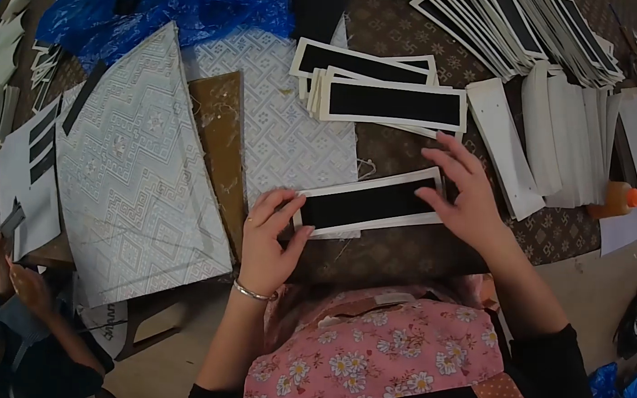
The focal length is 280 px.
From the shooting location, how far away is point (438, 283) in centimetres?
40.6

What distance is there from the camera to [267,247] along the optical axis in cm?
33.0

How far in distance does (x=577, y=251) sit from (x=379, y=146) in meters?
0.43

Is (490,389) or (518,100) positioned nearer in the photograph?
(490,389)

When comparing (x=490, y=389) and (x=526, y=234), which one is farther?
(x=526, y=234)

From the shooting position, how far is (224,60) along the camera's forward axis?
40.0cm

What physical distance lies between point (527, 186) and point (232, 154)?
17.67 inches

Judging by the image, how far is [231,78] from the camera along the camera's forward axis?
392mm

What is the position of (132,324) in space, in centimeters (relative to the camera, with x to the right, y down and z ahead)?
(-65.7, 44.0, 75.0)

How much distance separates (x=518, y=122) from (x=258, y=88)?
41.6 centimetres

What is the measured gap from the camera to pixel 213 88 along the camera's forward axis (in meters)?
0.39

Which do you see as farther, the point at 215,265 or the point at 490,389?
the point at 215,265

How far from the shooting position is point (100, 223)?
0.41m

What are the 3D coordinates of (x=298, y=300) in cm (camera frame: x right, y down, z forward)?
(-3.4, 16.6, 43.7)

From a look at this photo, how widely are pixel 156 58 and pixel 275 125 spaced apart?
10.44 inches

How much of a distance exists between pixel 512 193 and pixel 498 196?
0.02 metres

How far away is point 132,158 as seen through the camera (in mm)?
396

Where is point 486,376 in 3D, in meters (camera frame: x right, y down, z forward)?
(0.137, 0.145, 0.163)

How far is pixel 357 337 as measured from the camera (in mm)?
237

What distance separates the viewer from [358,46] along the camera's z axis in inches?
14.94

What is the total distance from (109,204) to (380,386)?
500 mm
